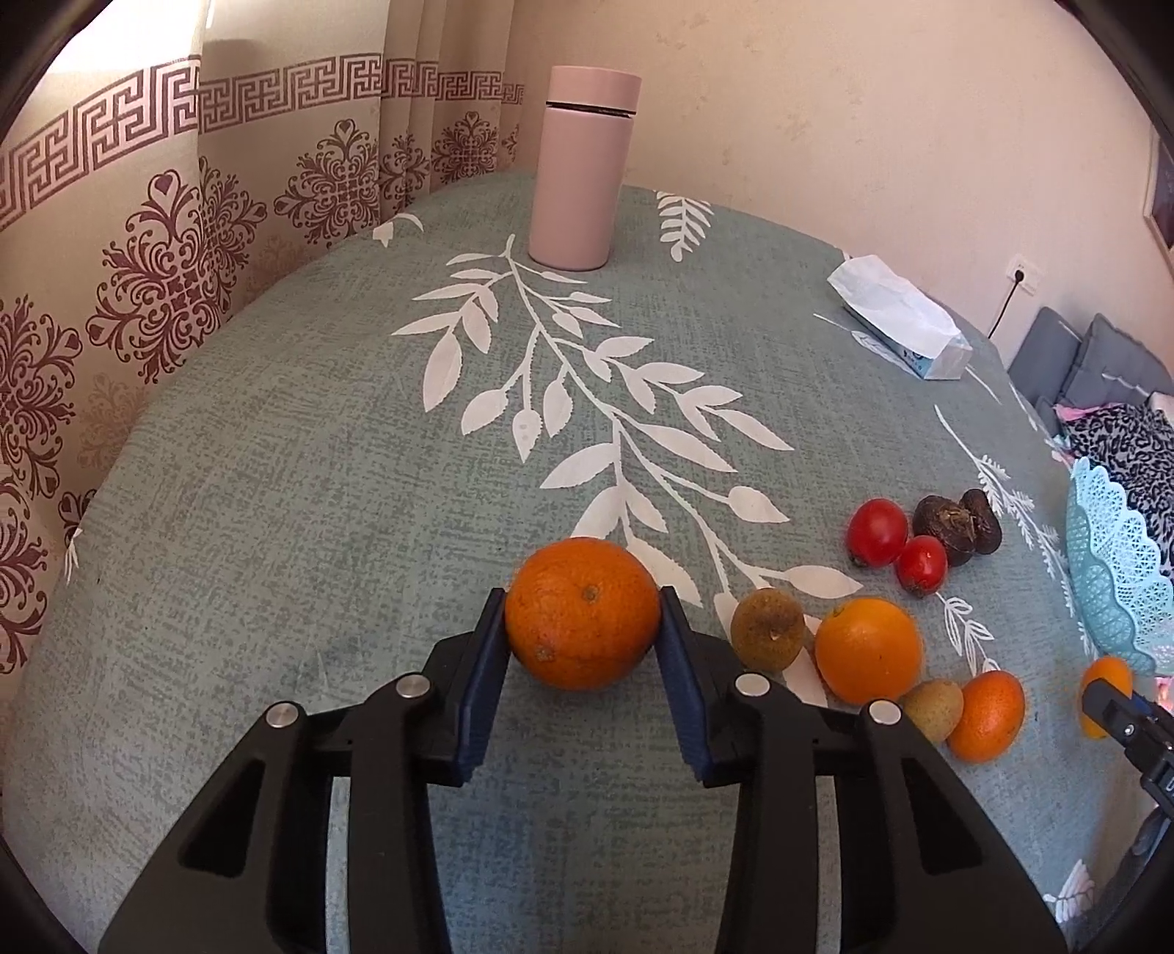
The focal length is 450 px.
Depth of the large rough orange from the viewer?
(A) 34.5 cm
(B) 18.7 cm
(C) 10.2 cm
C
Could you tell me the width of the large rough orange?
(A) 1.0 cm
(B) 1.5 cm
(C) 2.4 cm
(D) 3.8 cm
D
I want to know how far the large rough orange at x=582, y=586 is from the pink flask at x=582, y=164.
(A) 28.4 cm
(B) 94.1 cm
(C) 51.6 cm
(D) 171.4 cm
A
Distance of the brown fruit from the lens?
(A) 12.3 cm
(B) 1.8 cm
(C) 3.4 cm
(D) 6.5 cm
A
